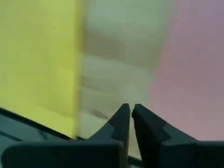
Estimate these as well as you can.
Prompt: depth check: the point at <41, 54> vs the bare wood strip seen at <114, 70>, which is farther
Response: the point at <41, 54>

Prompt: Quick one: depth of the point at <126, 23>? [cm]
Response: 15.7 cm

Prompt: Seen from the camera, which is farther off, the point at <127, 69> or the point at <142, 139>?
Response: the point at <127, 69>

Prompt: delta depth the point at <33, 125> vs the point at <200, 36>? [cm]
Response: 15.5 cm

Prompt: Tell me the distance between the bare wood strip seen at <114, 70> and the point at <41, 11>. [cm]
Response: 11.5 cm

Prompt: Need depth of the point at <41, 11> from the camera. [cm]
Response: 18.9 cm

